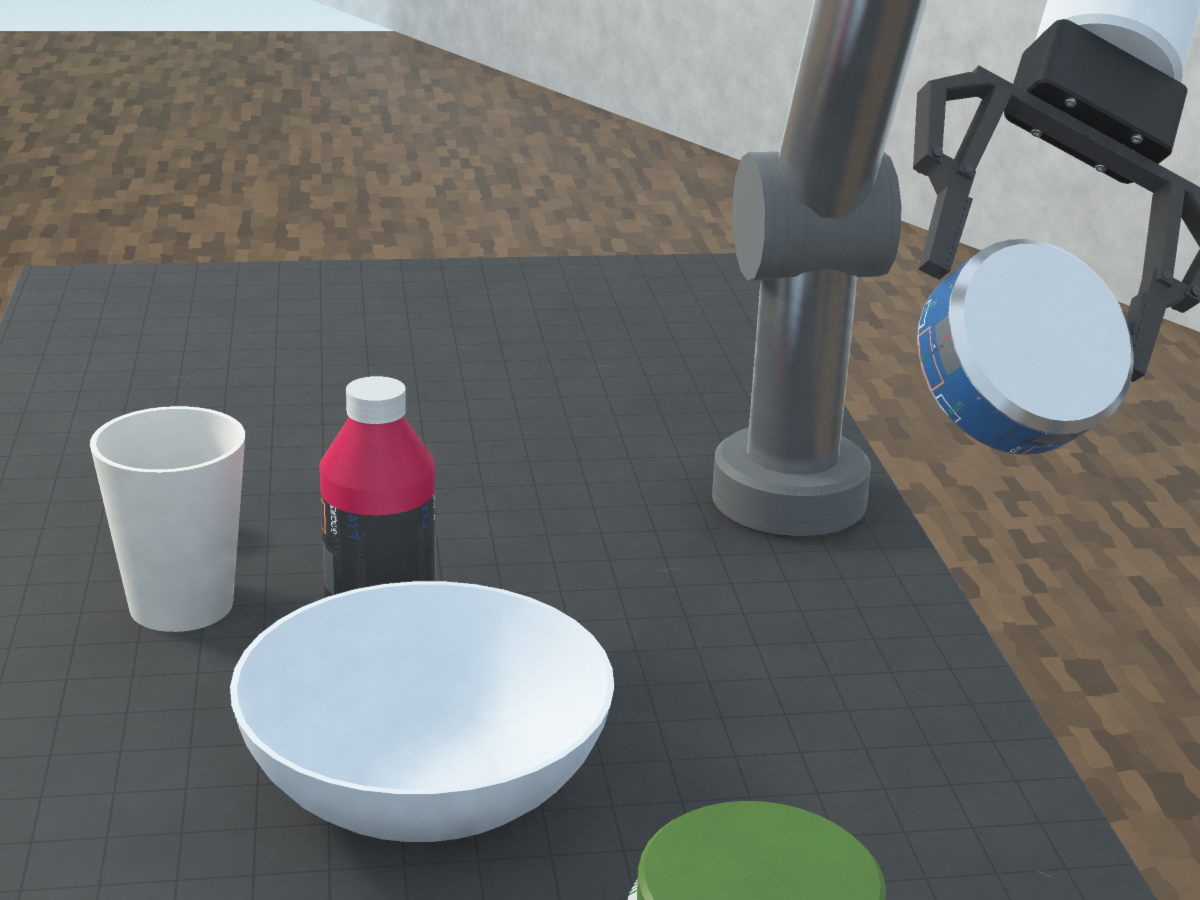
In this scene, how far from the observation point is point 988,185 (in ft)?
11.707

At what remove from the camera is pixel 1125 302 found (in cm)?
337.8

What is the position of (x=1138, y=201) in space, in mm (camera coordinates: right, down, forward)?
(989, -456, 3299)

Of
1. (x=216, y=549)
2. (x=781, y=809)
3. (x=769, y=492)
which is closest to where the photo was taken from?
(x=781, y=809)

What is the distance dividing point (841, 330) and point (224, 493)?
1.204 feet

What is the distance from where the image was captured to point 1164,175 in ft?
2.579

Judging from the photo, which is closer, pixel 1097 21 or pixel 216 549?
pixel 1097 21

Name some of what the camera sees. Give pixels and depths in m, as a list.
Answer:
- bottle (377, 494): 0.909 m
- cup (173, 511): 0.925 m

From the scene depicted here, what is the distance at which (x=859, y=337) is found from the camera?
318.6cm

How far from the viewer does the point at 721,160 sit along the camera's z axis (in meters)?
4.120

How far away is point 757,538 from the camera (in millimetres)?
1082

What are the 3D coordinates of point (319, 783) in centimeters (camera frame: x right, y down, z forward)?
(-11.8, 14.1, 75.8)

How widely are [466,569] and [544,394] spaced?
251 millimetres

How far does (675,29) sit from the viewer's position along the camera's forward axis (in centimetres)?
419.0

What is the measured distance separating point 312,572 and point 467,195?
113.00 inches

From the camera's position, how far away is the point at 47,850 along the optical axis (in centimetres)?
80.0

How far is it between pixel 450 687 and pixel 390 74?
3996mm

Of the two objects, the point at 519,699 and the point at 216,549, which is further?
the point at 216,549
